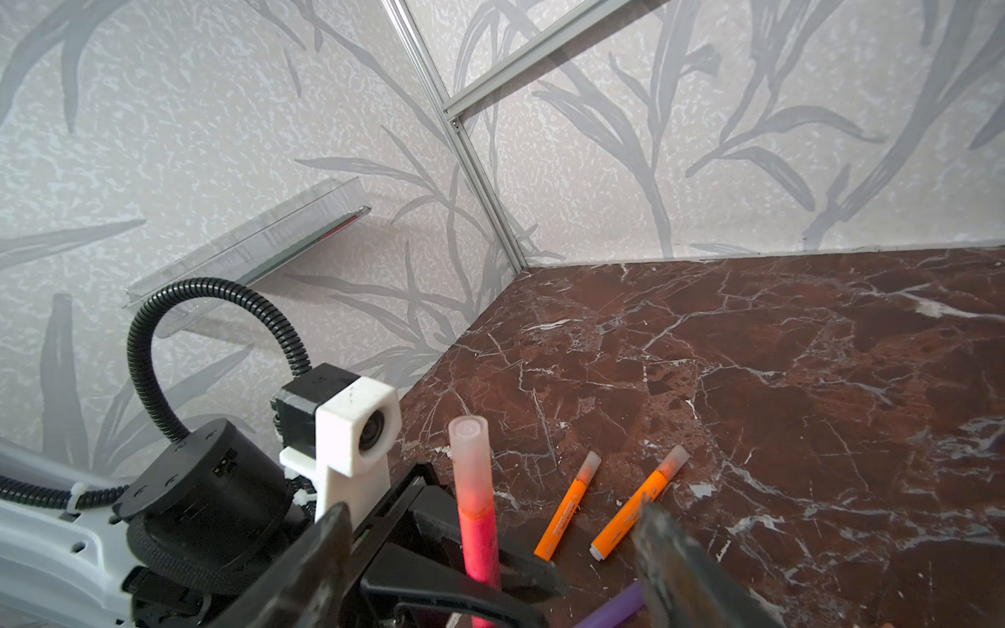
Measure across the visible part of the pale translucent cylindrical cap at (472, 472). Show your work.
Actual size ~ 3.9 cm
Endpoints: (466, 415), (478, 516)
Size in pixels = sqrt((478 - 466)**2 + (516 - 415)**2) = 102 px
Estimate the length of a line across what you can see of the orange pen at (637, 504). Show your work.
Actual size ~ 13.5 cm
Endpoints: (593, 557), (685, 449)
Size in pixels = sqrt((685 - 593)**2 + (557 - 449)**2) = 142 px
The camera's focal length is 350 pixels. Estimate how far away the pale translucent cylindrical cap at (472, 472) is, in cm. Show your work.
Distance = focal length * actual size / size in pixels = 350 * 3.9 / 102 = 13.4 cm
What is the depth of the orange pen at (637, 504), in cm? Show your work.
Distance = focal length * actual size / size in pixels = 350 * 13.5 / 142 = 33.3 cm
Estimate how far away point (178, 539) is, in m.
0.18
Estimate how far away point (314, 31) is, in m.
0.65
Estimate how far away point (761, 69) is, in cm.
44.1
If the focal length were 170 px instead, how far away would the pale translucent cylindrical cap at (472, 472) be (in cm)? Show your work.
Distance = focal length * actual size / size in pixels = 170 * 3.9 / 102 = 6.5 cm
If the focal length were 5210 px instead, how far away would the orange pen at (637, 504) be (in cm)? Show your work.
Distance = focal length * actual size / size in pixels = 5210 * 13.5 / 142 = 495.3 cm
